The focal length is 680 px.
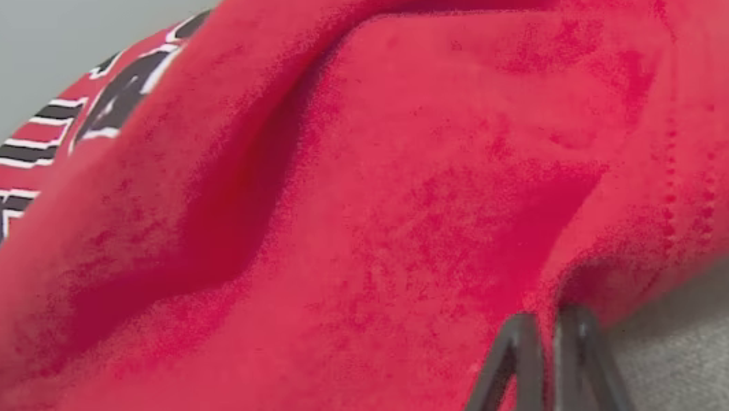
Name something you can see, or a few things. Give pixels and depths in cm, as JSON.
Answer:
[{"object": "garment", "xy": [429, 243], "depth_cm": 11.5}]

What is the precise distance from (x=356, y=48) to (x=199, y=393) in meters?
0.074

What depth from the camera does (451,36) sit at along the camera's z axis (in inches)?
5.09

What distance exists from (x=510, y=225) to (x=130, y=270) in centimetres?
8.0

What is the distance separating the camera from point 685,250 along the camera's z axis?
93 millimetres

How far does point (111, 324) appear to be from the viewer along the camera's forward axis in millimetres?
160

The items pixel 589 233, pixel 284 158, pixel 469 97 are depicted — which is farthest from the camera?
pixel 284 158

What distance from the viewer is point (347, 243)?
0.403 ft

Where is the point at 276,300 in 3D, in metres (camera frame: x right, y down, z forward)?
(-0.016, 0.018, 0.135)

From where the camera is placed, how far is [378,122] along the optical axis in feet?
0.406

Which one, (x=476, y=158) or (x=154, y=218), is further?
(x=154, y=218)

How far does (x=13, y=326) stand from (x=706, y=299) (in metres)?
0.142

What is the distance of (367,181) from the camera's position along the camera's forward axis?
0.401 ft

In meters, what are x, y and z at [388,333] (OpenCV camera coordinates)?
(0.004, 0.022, 0.118)

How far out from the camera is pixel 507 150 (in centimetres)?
11.3

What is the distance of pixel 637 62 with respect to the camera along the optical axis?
124 mm

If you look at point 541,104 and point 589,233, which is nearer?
point 589,233

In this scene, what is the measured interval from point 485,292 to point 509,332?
0.023m
